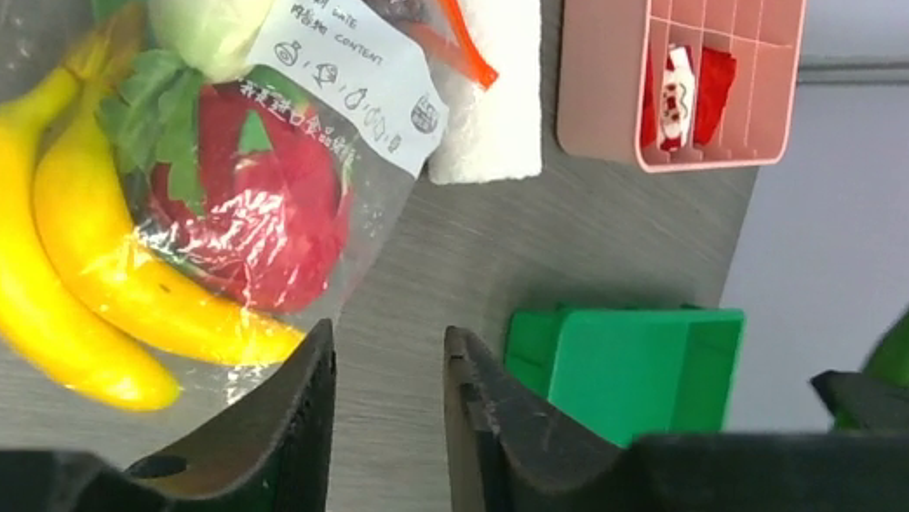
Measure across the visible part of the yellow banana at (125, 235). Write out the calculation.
True size ≈ 12.0 cm
Edge pixels: (54, 145), (225, 362)
Size in the image = √((225 - 54)² + (362 - 145)²) = 276 px
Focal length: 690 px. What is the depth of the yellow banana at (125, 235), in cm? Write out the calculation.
Depth = focal length × true size / size in the image = 690 × 12.0 / 276 = 30.0 cm
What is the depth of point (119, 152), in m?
0.279
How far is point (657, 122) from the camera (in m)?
0.552
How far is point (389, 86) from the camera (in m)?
0.331
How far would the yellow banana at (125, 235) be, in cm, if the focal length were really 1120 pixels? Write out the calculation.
Depth = focal length × true size / size in the image = 1120 × 12.0 / 276 = 48.7 cm
